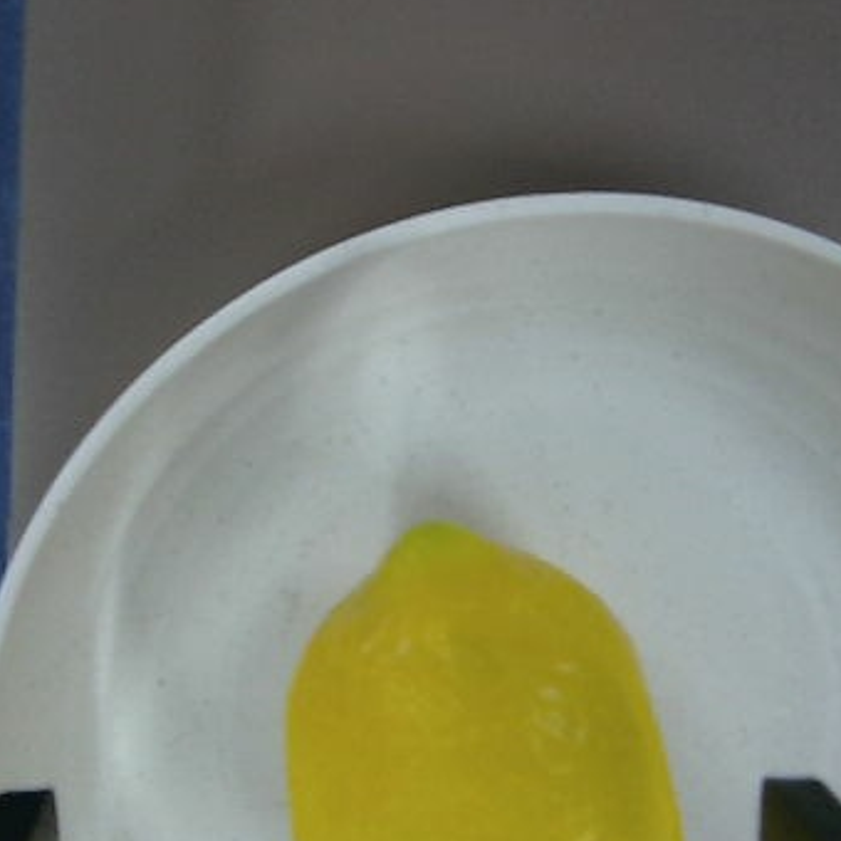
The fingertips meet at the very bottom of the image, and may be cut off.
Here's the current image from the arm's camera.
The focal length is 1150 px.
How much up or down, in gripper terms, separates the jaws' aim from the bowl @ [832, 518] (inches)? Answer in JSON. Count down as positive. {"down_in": -1.2}
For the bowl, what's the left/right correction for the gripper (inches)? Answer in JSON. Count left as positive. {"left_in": -3.1}
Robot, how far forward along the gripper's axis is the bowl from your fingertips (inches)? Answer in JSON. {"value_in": 1.9}
